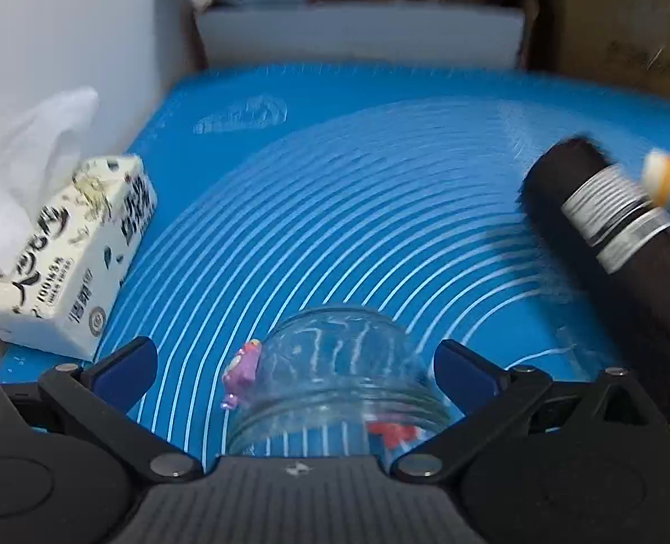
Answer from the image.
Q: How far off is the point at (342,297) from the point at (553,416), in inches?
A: That's roughly 6.1 inches.
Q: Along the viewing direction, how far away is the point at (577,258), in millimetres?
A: It's roughly 200 millimetres from the lens.
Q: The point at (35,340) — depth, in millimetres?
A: Around 202 millimetres.
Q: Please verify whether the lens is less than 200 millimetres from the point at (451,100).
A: No
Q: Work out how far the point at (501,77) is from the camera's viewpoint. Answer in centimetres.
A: About 37.6 centimetres from the camera.
